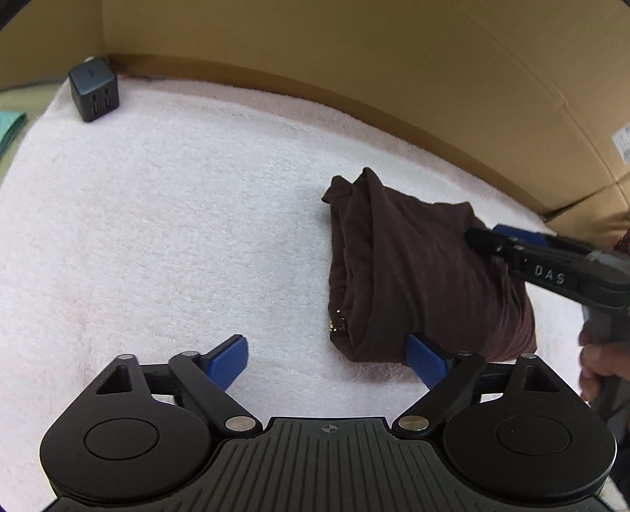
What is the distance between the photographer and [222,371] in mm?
109

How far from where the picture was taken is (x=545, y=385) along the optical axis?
0.071 metres

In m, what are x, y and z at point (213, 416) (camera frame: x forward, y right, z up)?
(0.064, -0.029, -0.038)

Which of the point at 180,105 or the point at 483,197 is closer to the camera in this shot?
the point at 180,105

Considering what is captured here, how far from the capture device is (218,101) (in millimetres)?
243

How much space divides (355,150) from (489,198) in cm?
20.9

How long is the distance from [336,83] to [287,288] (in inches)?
8.08

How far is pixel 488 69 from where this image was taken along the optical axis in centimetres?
19.9

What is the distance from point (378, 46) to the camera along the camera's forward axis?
0.671 ft

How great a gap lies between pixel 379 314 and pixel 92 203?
0.750ft

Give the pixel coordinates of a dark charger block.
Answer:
[94,95]

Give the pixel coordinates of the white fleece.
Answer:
[177,221]

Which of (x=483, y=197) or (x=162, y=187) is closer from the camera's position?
(x=162, y=187)

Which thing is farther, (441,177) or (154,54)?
(441,177)

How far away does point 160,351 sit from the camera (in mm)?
162

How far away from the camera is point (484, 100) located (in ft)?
0.776

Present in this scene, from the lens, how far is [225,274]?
197mm

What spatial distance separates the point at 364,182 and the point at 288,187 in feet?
0.219

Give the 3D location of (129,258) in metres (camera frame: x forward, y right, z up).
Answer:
(0.173, -0.139, 0.006)
